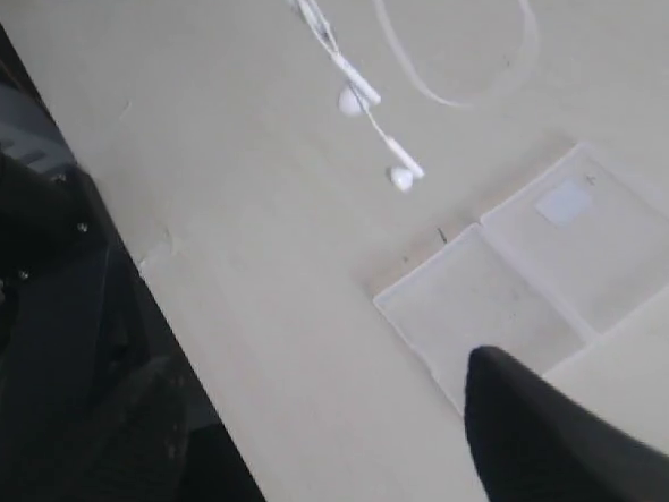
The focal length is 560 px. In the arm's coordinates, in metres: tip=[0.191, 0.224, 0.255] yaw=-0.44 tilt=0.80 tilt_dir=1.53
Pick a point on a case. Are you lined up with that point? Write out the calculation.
Case: pixel (489, 304)
Where the gripper would land if it went straight down: (469, 436)
Gap right in the picture ~ 0.021 m
Gap up in the picture ~ 0.085 m
Picture right, in the arm's axes = (cos(yaw), sin(yaw)) = (cos(-0.44), sin(-0.44)) = (0.905, -0.426)
Picture up, in the arm's axes = (-sin(yaw), cos(yaw)) = (0.426, 0.905)
Move = gap right * picture right + gap up * picture up = 0.021 * (0.905, -0.426) + 0.085 * (0.426, 0.905) = (0.055, 0.068) m
New position = tip + move = (0.191, 0.224) + (0.055, 0.068) = (0.246, 0.292) m
Length of the move = sqrt(0.055**2 + 0.068**2) = 0.087 m
Lined up (within 0.02 m)? 0.087 >= 0.02, so no
